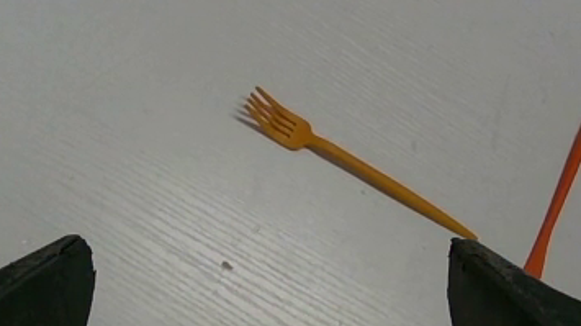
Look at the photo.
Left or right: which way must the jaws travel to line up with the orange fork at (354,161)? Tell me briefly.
From what I can see, right.
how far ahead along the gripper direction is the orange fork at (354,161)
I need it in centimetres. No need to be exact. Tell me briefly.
Roughly 19 centimeters.
